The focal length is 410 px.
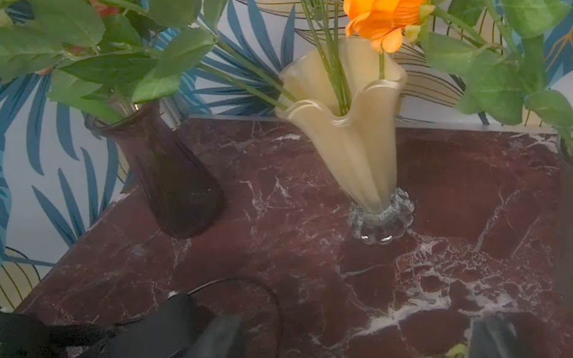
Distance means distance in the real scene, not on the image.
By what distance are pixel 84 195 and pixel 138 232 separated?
18.7 centimetres

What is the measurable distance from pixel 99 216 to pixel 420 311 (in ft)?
1.926

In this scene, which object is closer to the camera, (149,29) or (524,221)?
(149,29)

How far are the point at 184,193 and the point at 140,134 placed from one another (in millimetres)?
115

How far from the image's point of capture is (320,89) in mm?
486

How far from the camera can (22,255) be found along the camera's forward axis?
793 mm

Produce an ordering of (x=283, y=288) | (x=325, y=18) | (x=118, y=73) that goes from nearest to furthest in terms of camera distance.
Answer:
(x=118, y=73)
(x=325, y=18)
(x=283, y=288)

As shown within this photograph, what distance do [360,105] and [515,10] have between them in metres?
0.176

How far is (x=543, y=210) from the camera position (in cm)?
49.0

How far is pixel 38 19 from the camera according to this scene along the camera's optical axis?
0.970ft

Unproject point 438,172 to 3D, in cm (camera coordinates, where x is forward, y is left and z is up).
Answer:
(59.0, -22.5, 1.0)

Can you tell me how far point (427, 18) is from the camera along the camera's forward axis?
0.248 metres

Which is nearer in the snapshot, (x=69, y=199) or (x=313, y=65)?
(x=313, y=65)

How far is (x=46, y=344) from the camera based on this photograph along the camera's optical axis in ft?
0.931

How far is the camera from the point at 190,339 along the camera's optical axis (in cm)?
27.4

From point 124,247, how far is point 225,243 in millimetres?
180

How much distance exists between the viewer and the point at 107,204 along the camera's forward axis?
90.5 cm

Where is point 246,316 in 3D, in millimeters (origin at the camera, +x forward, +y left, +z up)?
(562, 43, -152)

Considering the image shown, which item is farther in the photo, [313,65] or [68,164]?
[68,164]

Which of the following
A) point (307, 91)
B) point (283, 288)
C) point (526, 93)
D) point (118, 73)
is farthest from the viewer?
point (283, 288)

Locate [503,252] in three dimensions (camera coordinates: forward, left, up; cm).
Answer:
(47.7, -25.7, -8.1)

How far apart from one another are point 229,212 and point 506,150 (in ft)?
1.424

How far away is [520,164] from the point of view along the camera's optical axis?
543 millimetres
